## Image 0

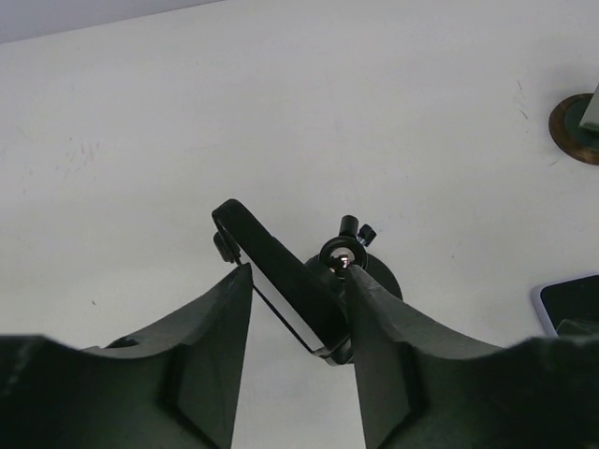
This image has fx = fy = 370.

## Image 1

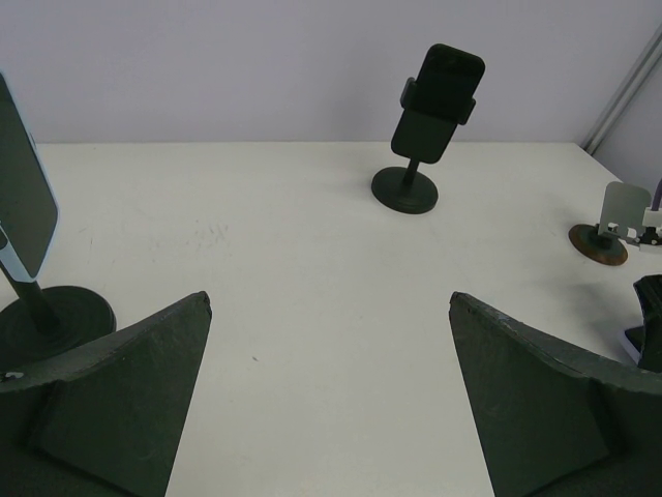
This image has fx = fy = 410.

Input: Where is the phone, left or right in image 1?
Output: right
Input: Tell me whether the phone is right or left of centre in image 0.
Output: right
